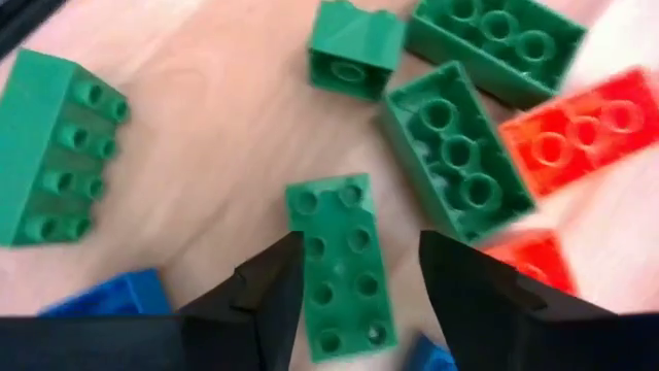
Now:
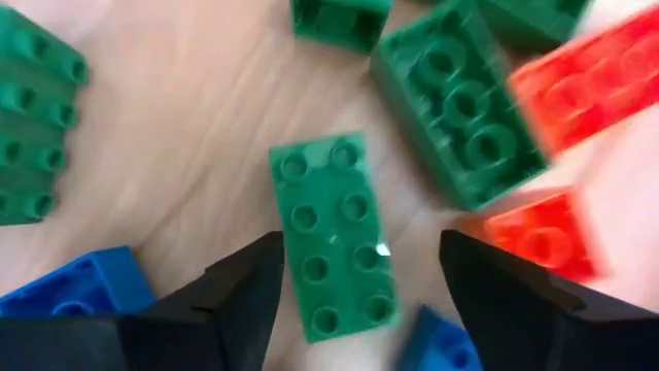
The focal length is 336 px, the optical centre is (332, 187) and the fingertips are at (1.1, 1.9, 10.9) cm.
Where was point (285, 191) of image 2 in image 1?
[298, 223]
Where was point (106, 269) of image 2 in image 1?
[137, 288]
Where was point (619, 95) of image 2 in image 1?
[598, 146]
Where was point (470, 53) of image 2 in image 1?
[463, 107]
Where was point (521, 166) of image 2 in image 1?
[508, 206]
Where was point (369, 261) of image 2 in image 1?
[369, 288]
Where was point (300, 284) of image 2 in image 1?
[308, 308]
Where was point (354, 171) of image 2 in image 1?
[359, 209]
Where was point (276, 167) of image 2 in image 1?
[291, 202]
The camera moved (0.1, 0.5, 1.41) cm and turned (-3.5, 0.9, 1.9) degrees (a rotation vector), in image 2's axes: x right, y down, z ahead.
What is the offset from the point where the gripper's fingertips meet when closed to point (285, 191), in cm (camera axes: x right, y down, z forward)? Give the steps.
In image 1: (298, 223)
Lens distortion: small
With the camera's turn undone = (298, 223) rotated by (3.5, -0.9, -1.9) degrees = (294, 204)
Parallax in y = 204 - 191 = 13 px
Pixels from centre = 204 - 187 = 17 px
Depth = (focal length × move down - pixels from centre × move ahead) / parallax = (336 × 0.5 - 17 × 1.41) / 13 = (168 - 23.97) / 13 = 144.03 / 13 = 11.1 cm
Right of the camera = (x - centre x) × depth / focal length = (285 - 332) × 11.1 / 336 = -1.6 cm
Down from the camera = (y - centre y) × depth / focal length = (191 - 187) × 11.1 / 336 = 0.1 cm
From the fingertips = (right, down, depth) - fingertips = (-1.6, 0.1, 11.1) - (1.1, 1.9, 10.9) = (-2.7, -1.8, 0.2) cm
Would closing now pinch that exact spot? maybe
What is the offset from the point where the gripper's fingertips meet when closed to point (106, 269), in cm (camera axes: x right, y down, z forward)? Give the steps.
In image 1: (137, 288)
Lens distortion: small
With the camera's turn undone = (137, 288) rotated by (3.5, -0.9, -1.9) degrees = (136, 273)
Parallax in x = 136 - 106 = 30 px
Pixels from centre = 136 - 332 = -196 px
Depth = (focal length × move right - pixels from centre × move ahead) / parallax = (336 × 0.1 - (-196) × 1.41) / 30 = (33.6 - (-276.36)) / 30 = 309.96 / 30 = 10.3 cm
Right of the camera = (x - centre x) × depth / focal length = (106 - 332) × 10.3 / 336 = -6.9 cm
Down from the camera = (y - centre y) × depth / focal length = (269 - 187) × 10.3 / 336 = 2.5 cm
From the fingertips = (right, down, depth) - fingertips = (-6.9, 2.5, 10.3) - (1.1, 1.9, 10.9) = (-8.0, 0.6, -0.6) cm
Would closing now pinch that exact spot? no
